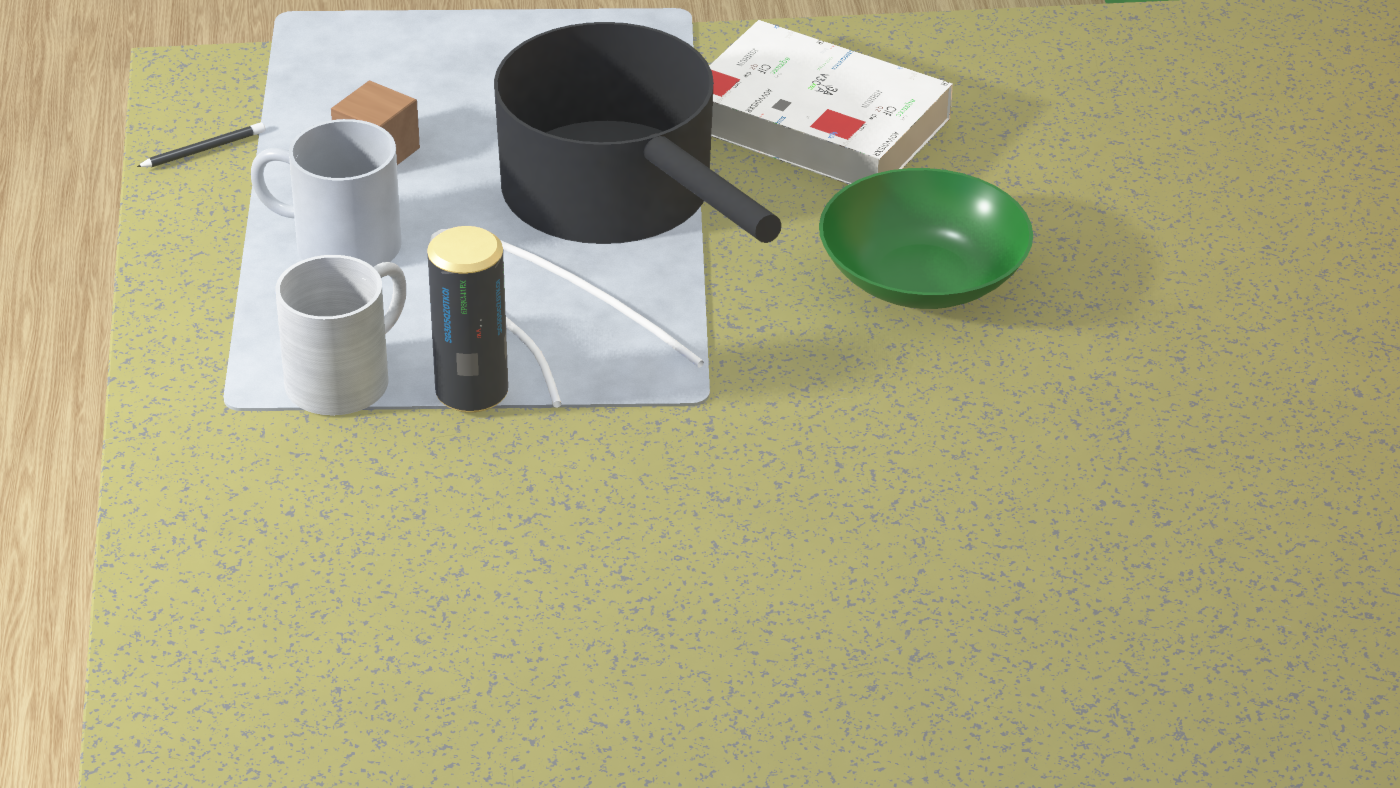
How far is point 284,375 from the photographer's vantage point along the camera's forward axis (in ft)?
7.64

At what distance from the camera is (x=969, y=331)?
240.8 centimetres

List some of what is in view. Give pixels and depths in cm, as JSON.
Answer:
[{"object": "pen", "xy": [203, 145], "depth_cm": 257.1}]

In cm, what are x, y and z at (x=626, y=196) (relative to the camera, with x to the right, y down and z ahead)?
(-5.6, -15.1, 245.7)

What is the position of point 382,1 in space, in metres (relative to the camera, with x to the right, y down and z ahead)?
(-0.400, -0.495, 4.059)

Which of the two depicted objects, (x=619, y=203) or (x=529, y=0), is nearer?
(x=619, y=203)

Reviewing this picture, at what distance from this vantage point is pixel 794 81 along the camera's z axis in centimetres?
259.8

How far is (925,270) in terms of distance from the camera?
2.46 m

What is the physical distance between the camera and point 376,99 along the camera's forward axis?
2549 millimetres

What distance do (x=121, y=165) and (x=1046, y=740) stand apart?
198.7 cm

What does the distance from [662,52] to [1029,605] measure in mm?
613

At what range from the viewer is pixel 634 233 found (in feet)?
8.14

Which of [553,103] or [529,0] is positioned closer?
[553,103]

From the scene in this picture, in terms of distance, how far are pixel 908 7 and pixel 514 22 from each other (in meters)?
1.41

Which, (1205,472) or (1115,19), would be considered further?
(1115,19)

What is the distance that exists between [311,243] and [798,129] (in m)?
0.40

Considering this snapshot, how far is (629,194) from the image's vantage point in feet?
8.06

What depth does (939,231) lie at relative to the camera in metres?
2.49
